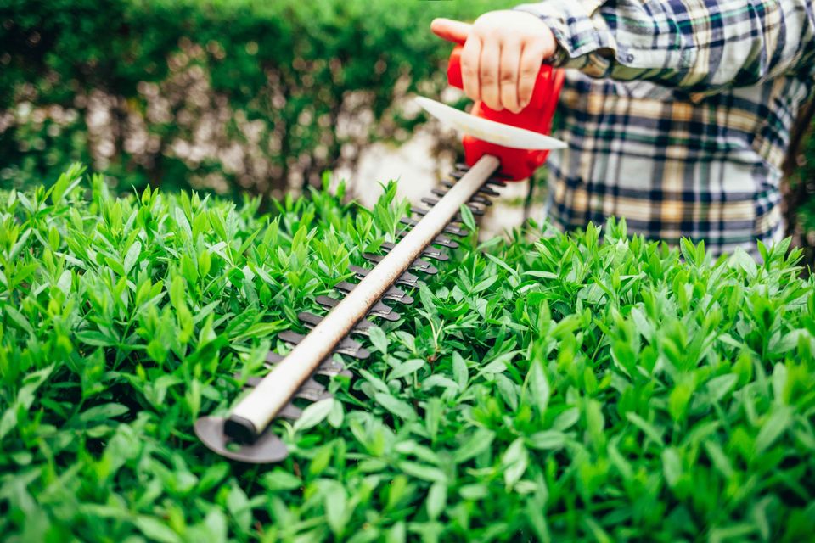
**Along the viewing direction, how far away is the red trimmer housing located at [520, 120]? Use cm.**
90.2

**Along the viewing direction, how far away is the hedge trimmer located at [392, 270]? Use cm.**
70.0

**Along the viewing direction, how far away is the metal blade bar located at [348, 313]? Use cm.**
64.5

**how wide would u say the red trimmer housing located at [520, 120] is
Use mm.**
130

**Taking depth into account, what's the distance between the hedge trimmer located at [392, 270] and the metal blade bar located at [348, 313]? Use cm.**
7.3

